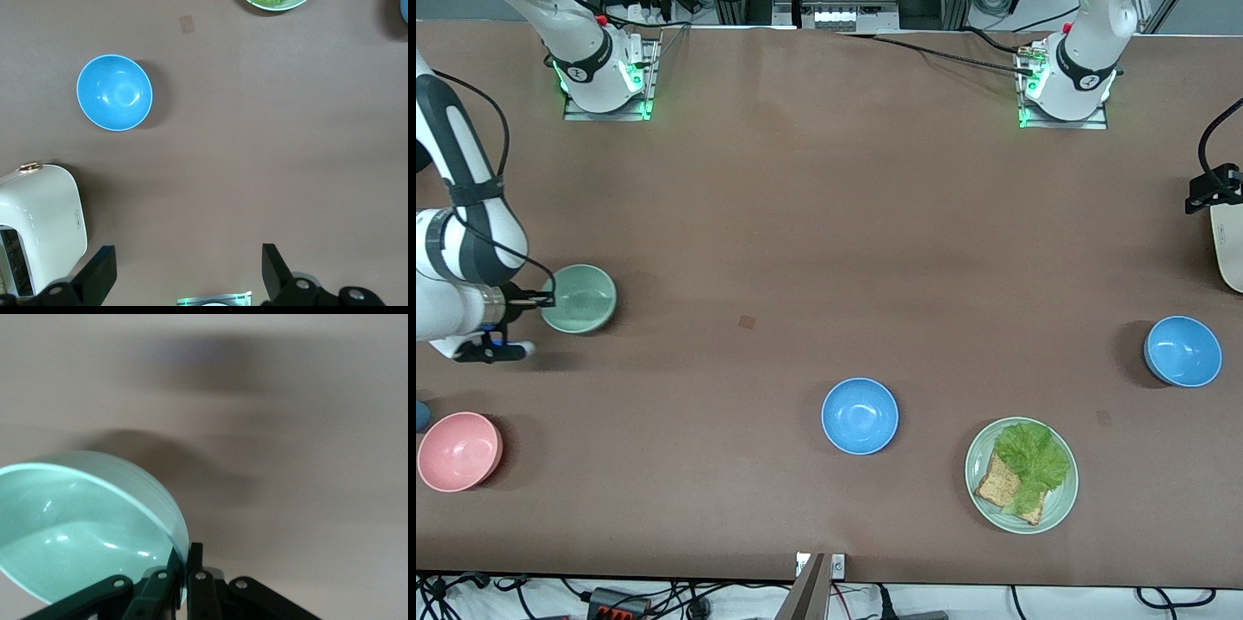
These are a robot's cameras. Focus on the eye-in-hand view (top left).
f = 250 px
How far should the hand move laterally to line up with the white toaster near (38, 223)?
Should be 26.8 cm to the left.
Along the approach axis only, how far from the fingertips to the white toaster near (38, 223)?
I'd say 23.7 cm.
